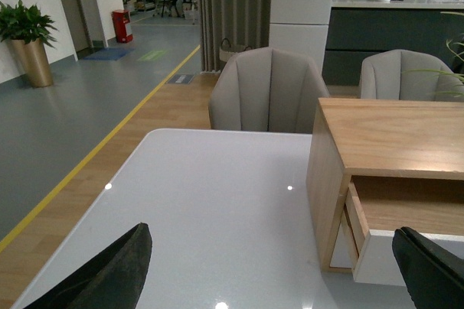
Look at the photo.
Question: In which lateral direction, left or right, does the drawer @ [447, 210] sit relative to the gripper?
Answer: right

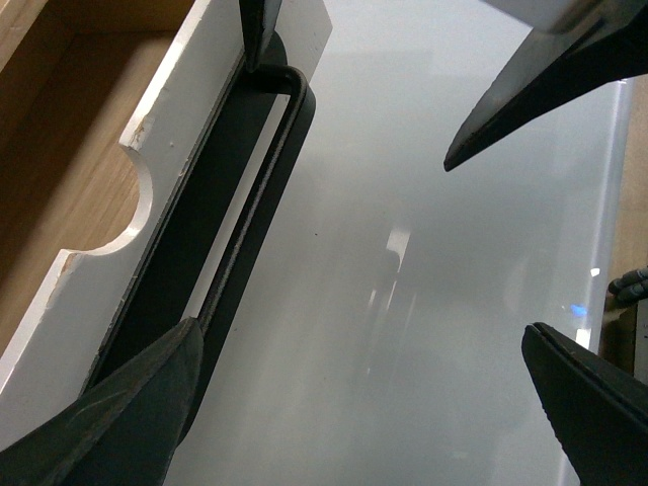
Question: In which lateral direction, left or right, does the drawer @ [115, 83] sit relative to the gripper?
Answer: left

